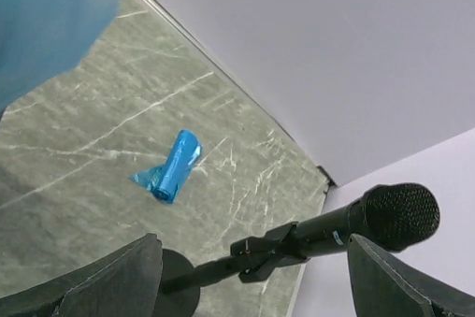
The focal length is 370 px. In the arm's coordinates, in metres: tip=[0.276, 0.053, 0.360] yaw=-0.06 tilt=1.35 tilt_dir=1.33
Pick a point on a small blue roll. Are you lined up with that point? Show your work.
Small blue roll: at (165, 179)
Where the gripper would land, going straight down: (72, 312)
Gap right in the picture ≈ 0.083 m
Gap up in the picture ≈ 0.188 m
Picture right, in the arm's axes = (cos(yaw), sin(yaw)) = (cos(-0.06), sin(-0.06)) = (0.998, -0.060)
Picture up, in the arm's axes = (-sin(yaw), cos(yaw)) = (0.060, 0.998)
Move = gap right × picture right + gap up × picture up = 0.083 × (0.998, -0.060) + 0.188 × (0.060, 0.998) = (0.094, 0.183) m
Goal = tip + move = (0.276, 0.053) + (0.094, 0.183) = (0.370, 0.236) m
Distance to move = √(0.094² + 0.183²) = 0.206 m
Lined up (within 0.02 m)? 0.206 ≥ 0.02, so no
